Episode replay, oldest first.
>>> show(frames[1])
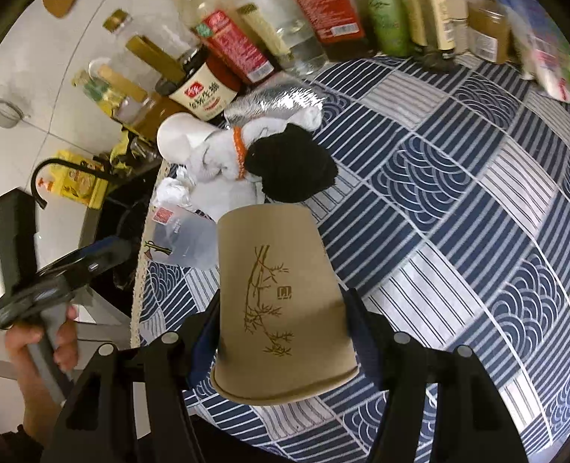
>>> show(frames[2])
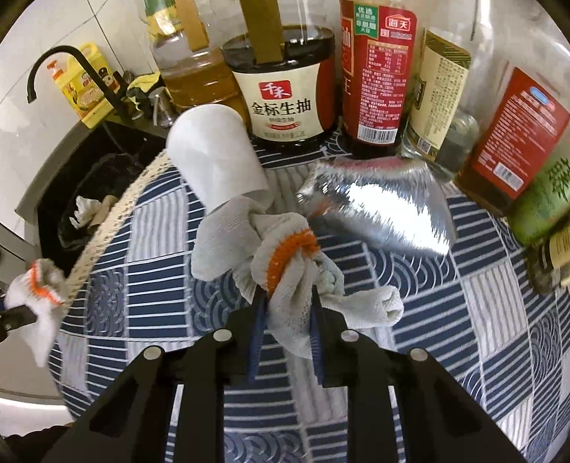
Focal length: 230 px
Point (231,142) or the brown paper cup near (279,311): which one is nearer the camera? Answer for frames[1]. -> The brown paper cup near (279,311).
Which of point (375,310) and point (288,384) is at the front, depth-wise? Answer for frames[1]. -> Should be point (288,384).
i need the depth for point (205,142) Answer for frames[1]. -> Approximately 18.4 cm.
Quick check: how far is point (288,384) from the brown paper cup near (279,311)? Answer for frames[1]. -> My estimate is 3.1 cm.
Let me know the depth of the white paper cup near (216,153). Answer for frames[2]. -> It's roughly 14.8 cm from the lens.
